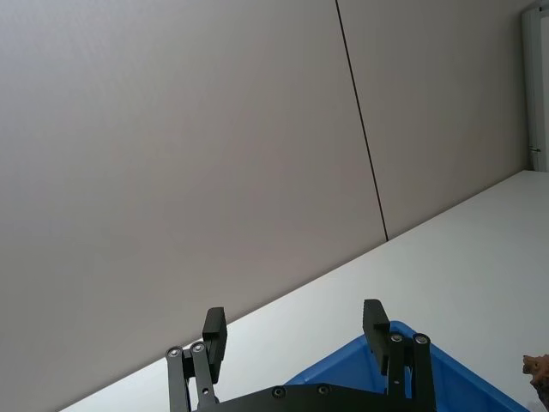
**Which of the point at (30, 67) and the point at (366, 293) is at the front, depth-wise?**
Depth-wise, of the point at (30, 67) and the point at (366, 293), the nearer is the point at (30, 67).

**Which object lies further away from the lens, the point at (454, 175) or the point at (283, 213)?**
Between the point at (283, 213) and the point at (454, 175), the one that lies farther from the camera is the point at (454, 175).

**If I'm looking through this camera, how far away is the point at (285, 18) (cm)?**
The point at (285, 18) has a depth from the camera of 52.3 cm.

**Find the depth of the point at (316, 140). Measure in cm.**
From where the picture was taken, the point at (316, 140) is about 57.5 cm away.

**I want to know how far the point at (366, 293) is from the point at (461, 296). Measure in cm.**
The actual distance between the point at (366, 293) and the point at (461, 296) is close to 13.4 cm.

